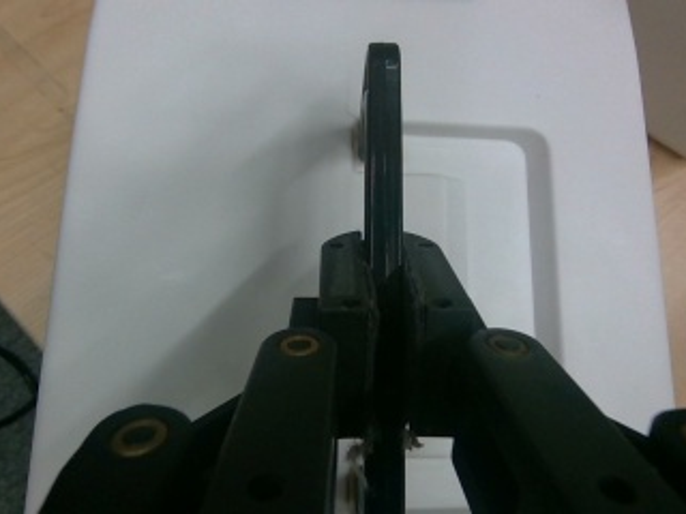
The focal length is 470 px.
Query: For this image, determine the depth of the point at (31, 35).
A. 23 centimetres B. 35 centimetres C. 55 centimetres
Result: A.
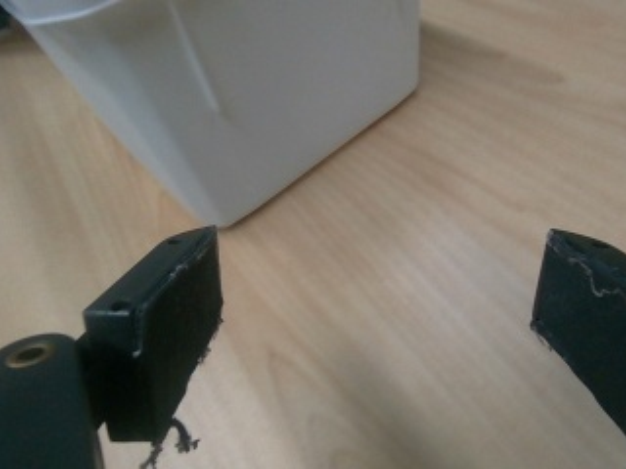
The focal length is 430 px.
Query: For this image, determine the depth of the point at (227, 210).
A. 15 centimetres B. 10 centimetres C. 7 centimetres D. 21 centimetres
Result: D.
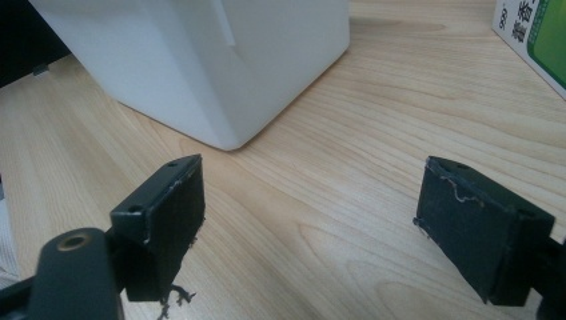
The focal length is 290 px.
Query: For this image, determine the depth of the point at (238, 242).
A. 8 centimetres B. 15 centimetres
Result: B.
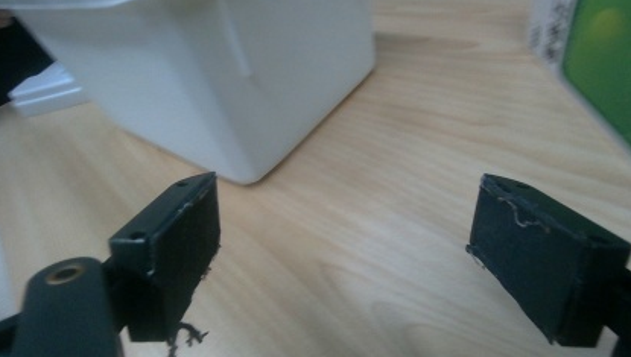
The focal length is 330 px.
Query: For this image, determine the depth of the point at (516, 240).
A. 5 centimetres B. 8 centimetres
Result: B.
